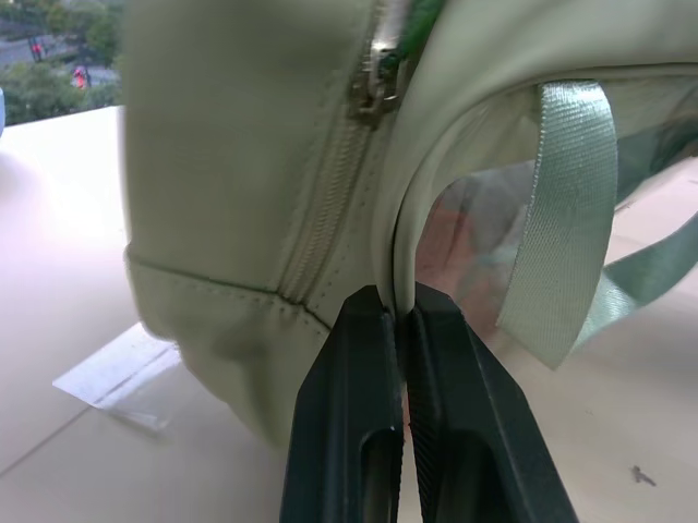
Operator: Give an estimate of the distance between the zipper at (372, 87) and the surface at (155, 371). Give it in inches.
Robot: About 7.0 inches
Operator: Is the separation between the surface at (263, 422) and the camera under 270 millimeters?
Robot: Yes
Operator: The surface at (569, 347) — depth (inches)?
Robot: About 4.1 inches
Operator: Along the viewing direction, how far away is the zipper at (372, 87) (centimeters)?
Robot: About 8.0 centimeters
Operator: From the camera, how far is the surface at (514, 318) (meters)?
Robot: About 0.096 meters
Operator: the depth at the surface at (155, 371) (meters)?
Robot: About 0.203 meters
